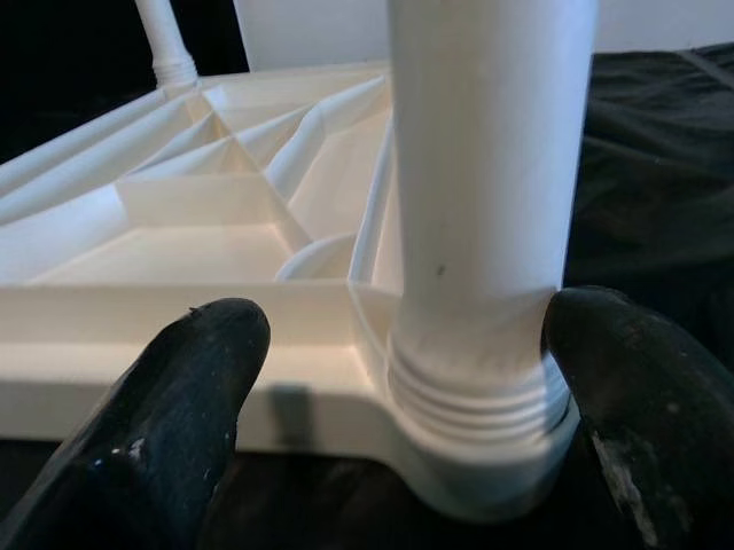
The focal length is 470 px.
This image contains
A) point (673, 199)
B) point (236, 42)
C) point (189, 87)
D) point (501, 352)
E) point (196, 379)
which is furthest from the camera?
point (236, 42)

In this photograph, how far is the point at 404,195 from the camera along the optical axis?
96mm

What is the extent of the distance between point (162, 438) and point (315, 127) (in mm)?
292

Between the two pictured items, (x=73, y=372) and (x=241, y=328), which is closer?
(x=241, y=328)

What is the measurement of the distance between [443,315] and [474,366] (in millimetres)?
13

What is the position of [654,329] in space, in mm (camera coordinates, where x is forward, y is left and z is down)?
(70, -44, 9)

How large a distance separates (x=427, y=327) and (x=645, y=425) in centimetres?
4.8

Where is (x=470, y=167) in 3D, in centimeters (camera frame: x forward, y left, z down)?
(8.3, -1.9, -1.8)

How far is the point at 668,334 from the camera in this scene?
0.069 meters

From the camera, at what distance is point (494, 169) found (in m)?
0.083

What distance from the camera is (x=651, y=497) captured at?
0.208ft

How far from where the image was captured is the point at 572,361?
0.279ft

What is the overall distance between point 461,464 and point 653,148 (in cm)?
24.3

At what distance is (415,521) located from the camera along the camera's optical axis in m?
0.111

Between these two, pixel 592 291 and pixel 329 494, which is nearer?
pixel 592 291

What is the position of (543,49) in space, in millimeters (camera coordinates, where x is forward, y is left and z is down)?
(75, -29, -36)

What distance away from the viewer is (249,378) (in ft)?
0.292

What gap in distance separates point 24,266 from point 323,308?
0.166 m

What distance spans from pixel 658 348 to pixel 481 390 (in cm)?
4.2

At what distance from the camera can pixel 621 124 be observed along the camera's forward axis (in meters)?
0.304

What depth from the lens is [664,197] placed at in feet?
0.699

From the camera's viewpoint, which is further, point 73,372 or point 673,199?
point 673,199

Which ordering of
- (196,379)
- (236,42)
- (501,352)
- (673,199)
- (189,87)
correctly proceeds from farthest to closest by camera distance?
(236,42) > (189,87) > (673,199) > (501,352) > (196,379)
